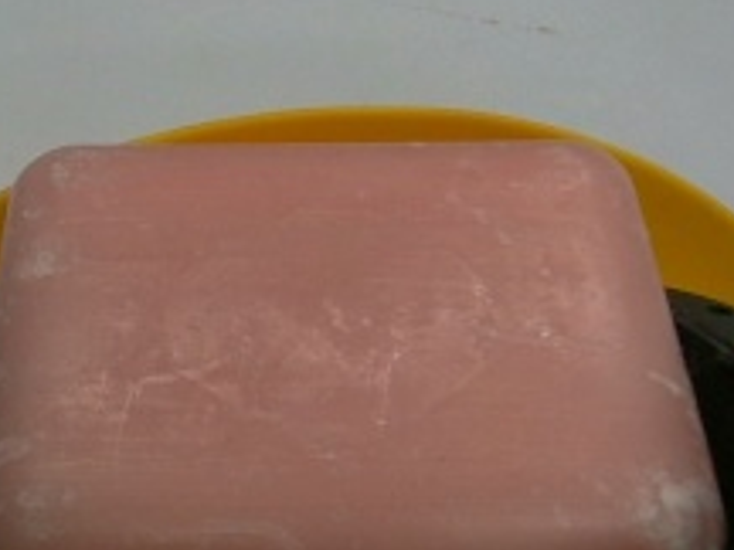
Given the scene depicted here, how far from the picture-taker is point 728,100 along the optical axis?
198mm

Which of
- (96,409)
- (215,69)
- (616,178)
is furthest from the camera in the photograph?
(215,69)

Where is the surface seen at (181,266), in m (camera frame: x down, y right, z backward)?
(-0.001, -0.020, -0.077)

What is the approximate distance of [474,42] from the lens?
0.635 feet

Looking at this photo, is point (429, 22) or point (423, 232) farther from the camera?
point (429, 22)

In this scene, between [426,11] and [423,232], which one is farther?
[426,11]

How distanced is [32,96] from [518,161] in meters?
0.126

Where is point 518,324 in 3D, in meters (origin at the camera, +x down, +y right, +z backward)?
(0.005, 0.015, -0.079)

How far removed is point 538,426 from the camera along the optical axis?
2.91 inches

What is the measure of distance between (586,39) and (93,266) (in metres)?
0.161

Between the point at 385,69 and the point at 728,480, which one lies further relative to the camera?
the point at 385,69

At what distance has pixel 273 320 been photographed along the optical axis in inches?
2.97

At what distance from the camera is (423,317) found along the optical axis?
0.078 m

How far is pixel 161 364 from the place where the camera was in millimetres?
72

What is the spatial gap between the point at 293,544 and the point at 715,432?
0.046m

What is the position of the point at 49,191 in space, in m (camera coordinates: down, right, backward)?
(-0.010, -0.036, -0.080)

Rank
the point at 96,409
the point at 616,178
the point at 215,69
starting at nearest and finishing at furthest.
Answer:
the point at 96,409 → the point at 616,178 → the point at 215,69

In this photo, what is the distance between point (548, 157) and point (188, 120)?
0.340 ft

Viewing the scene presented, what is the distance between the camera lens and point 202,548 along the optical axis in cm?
6.5

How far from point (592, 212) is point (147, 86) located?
121 mm

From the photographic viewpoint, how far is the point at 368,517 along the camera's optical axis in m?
0.068

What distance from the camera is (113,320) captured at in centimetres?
7.3

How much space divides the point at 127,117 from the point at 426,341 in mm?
118
